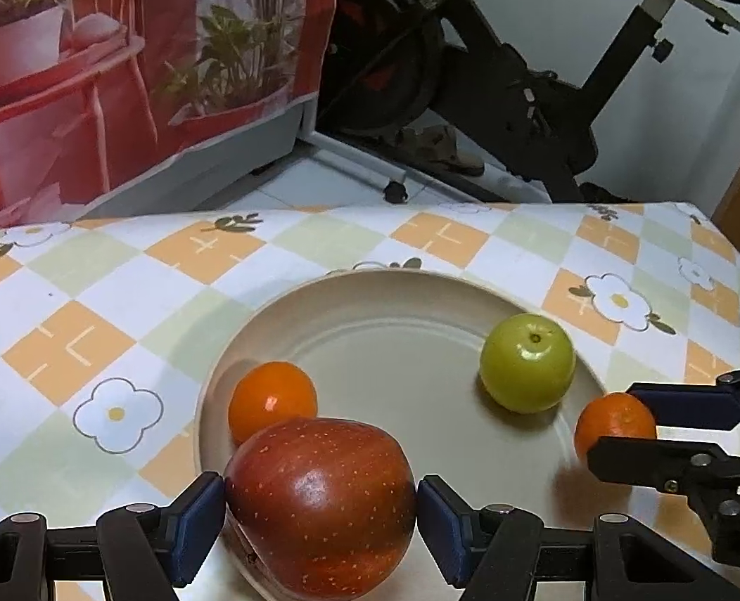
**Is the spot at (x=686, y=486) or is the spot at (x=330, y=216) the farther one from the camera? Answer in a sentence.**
I'd go with the spot at (x=330, y=216).

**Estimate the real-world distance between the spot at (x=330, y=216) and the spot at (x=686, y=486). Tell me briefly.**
Estimated: 28.2 cm.

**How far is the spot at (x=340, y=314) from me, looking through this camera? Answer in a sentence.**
Its depth is about 27.1 cm.

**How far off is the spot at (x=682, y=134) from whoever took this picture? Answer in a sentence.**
I'd estimate 114.4 cm.

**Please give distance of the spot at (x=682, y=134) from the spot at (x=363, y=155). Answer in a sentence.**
They're about 83.7 cm apart.

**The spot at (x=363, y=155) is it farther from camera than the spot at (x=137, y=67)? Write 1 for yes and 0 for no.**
1

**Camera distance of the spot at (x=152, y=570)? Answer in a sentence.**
I'd say 7.2 cm.

